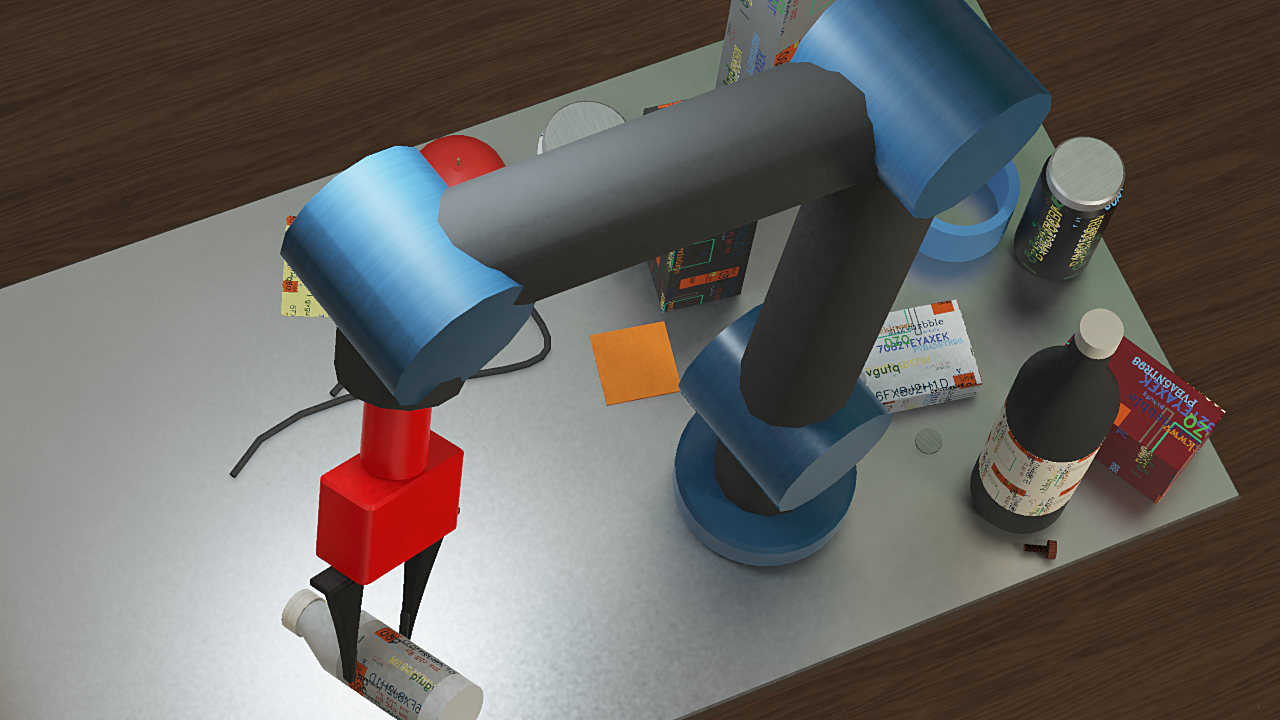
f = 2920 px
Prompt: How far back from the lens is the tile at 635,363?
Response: 7.4 feet

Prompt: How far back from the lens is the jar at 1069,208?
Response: 7.2 feet

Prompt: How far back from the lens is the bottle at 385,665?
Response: 6.2 feet

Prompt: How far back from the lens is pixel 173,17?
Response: 10.0 feet

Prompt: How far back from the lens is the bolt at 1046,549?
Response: 7.3 feet

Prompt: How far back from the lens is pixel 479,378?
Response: 7.4 feet

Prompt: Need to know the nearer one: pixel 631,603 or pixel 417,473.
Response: pixel 417,473

